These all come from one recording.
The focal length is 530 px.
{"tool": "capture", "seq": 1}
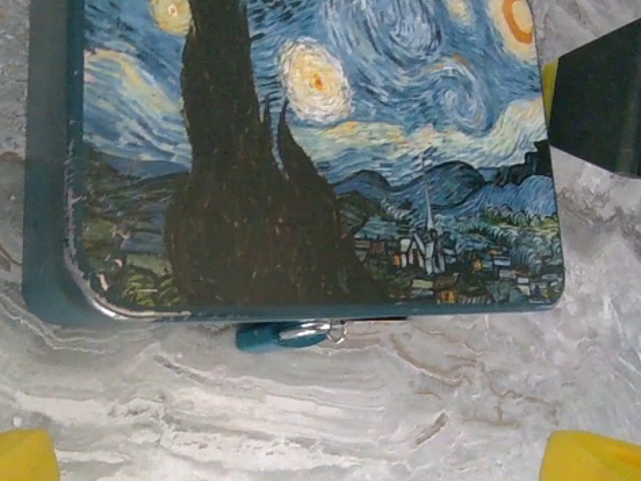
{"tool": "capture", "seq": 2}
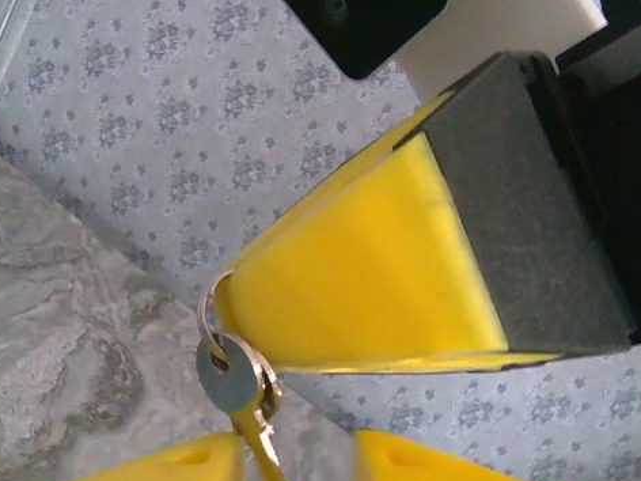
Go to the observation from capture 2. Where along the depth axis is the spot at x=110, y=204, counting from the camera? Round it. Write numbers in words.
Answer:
Sixty-eight centimetres.
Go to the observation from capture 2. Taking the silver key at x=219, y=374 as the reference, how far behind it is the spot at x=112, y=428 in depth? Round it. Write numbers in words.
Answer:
Thirty-four centimetres.
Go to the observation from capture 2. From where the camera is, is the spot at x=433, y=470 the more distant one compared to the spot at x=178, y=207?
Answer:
No.
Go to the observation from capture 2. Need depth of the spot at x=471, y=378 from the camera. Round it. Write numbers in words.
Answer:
Sixty-four centimetres.
